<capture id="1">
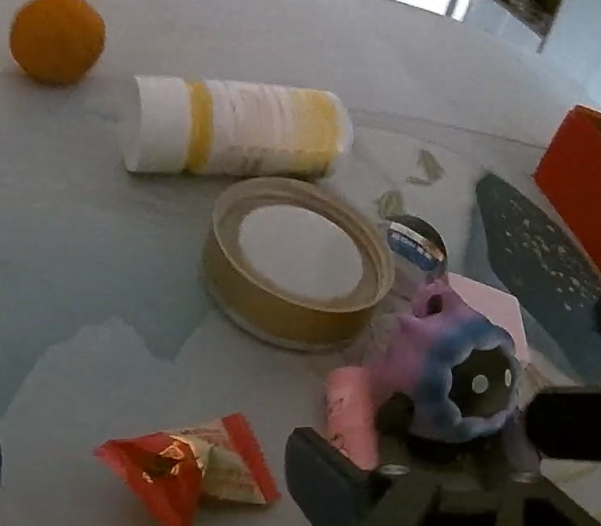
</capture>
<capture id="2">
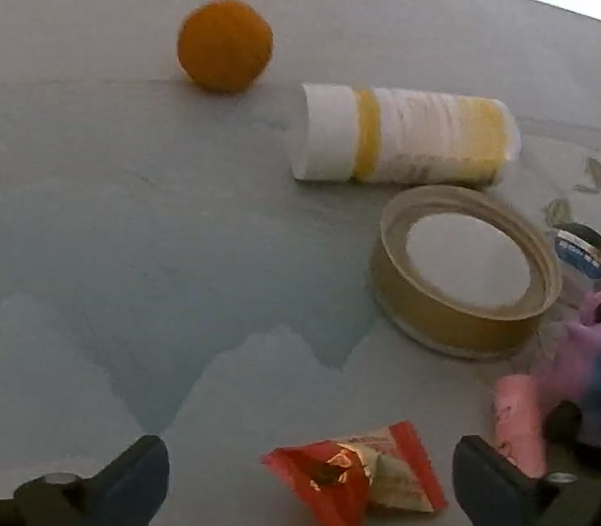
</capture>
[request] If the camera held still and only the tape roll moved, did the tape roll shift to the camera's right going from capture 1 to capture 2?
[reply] Yes.
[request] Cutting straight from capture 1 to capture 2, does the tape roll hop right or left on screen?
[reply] Right.
